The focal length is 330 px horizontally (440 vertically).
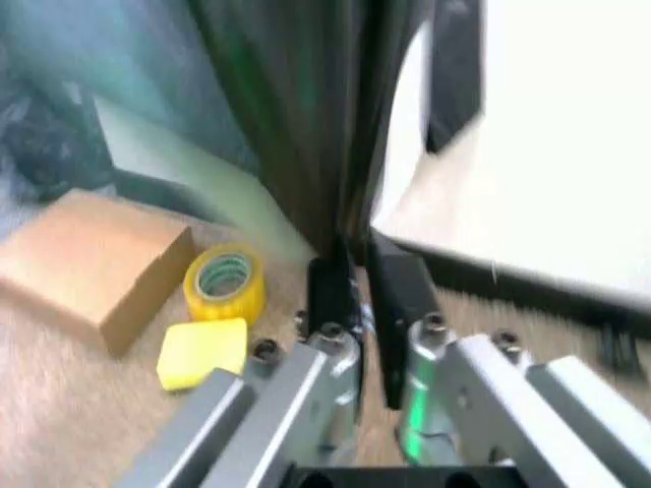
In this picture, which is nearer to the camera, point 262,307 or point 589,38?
point 589,38

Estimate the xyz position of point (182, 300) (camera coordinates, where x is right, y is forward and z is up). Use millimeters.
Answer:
(-227, 543, -67)

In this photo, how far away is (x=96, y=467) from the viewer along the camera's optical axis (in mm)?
384

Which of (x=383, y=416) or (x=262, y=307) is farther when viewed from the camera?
(x=262, y=307)

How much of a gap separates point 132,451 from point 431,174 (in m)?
0.469

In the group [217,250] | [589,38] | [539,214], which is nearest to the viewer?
[589,38]

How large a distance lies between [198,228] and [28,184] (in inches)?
16.92

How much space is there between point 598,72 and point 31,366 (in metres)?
0.766

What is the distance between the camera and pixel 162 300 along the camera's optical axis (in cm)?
53.1

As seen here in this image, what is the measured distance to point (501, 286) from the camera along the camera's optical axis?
0.490 m

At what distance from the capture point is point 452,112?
370 millimetres

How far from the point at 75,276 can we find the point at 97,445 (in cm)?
20.7

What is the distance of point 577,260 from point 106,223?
29.08 inches

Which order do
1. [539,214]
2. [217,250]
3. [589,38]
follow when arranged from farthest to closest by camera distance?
[217,250] > [539,214] > [589,38]

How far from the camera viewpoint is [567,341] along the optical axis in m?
0.449

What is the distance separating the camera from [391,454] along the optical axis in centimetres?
37.3

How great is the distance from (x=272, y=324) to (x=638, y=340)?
51.1cm

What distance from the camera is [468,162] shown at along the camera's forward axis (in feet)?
1.432

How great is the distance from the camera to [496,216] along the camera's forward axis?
0.451 meters

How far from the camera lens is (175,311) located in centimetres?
52.8

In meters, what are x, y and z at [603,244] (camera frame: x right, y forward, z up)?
(0.358, 0.411, 0.001)

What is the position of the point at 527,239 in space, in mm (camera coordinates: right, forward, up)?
(283, 447, 7)
